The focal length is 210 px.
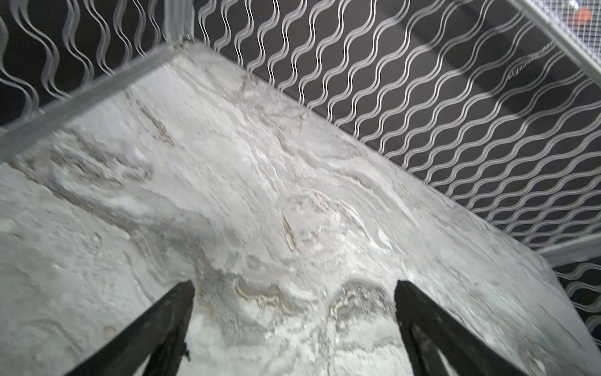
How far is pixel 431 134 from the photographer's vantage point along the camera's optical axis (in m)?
0.511

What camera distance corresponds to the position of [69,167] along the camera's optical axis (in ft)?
0.717

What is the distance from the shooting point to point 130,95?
297mm

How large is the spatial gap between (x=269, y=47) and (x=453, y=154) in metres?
0.509

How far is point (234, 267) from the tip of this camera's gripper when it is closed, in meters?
0.166

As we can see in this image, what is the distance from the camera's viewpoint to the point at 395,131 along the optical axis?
524mm

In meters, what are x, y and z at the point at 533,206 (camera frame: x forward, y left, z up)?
(0.581, -0.658, -0.080)

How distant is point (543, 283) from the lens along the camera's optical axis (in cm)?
54.9

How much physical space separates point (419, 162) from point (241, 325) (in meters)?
0.553

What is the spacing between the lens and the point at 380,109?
19.62 inches

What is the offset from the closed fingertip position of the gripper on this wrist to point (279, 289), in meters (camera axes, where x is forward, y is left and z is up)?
(0.153, 0.018, -0.074)

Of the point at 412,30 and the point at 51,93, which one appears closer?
the point at 51,93

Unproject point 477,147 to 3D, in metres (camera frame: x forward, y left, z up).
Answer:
(0.509, -0.441, 0.063)

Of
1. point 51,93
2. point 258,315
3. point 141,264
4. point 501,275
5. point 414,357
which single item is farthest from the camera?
point 501,275

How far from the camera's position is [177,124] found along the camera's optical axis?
0.307m

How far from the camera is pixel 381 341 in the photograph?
0.269 meters

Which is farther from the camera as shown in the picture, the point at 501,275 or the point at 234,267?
the point at 501,275

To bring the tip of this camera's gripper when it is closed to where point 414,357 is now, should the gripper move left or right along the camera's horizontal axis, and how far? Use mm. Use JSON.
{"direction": "right", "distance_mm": 48}

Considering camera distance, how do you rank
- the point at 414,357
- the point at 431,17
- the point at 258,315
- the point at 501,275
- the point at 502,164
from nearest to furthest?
the point at 414,357, the point at 258,315, the point at 431,17, the point at 501,275, the point at 502,164

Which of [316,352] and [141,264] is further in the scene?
[316,352]

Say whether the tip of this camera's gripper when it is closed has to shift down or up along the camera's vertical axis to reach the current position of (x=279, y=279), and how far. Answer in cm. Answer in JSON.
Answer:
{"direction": "down", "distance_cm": 6.6}

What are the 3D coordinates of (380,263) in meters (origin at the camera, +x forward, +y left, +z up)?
(0.338, -0.137, -0.132)

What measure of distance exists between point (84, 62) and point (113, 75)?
0.139 ft

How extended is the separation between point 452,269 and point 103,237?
1.789 feet

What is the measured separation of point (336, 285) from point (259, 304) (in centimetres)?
10.9

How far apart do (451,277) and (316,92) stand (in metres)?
0.453

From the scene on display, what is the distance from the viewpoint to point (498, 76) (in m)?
0.412
